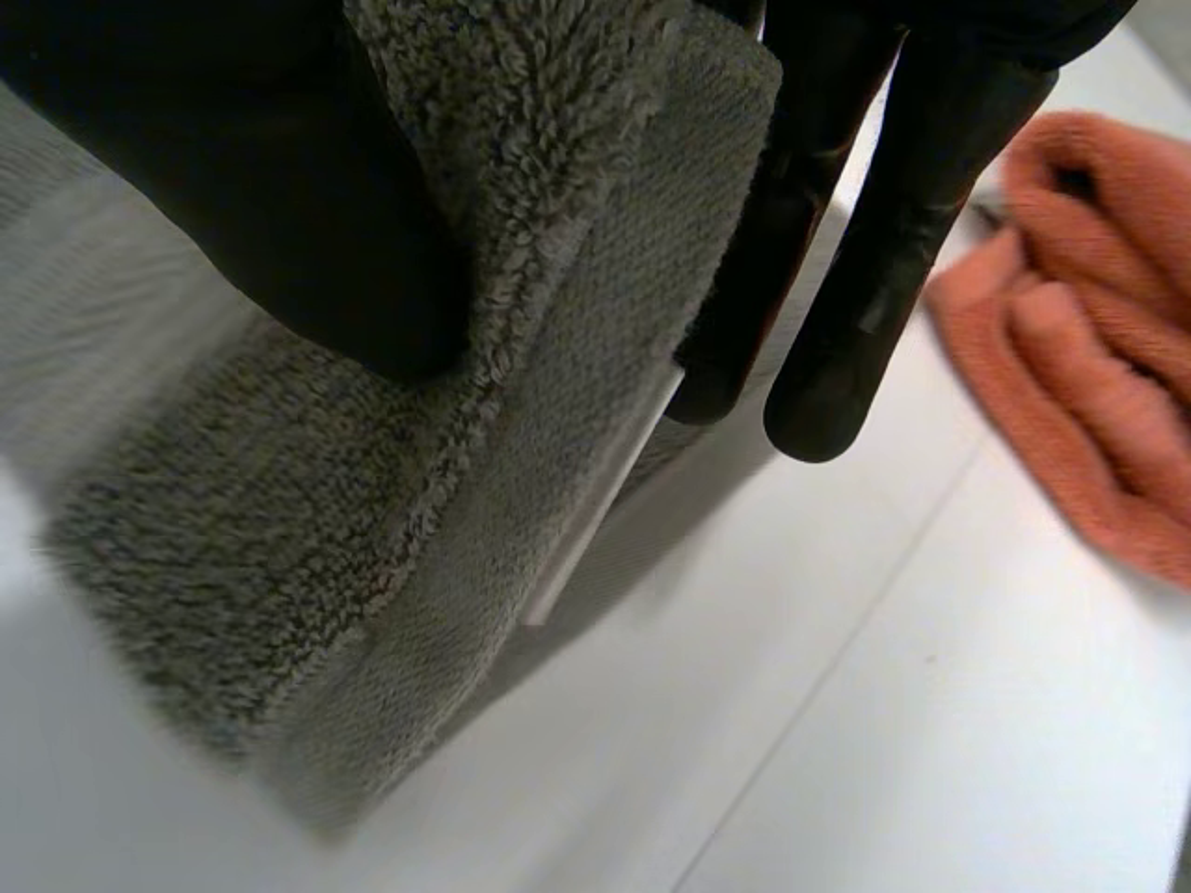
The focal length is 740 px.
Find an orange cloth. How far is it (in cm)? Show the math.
Location: (1065, 315)
Edge pixels: (1058, 114), (1058, 505)
Size in pixels = 505 - 114 = 391 px
Real size: about 14.1 cm
Distance from the camera = focal length * real size / size in pixels = 740 * 14.1 / 391 = 26.7 cm
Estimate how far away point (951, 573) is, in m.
0.228
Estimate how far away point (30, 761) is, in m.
0.119
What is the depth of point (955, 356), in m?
0.266
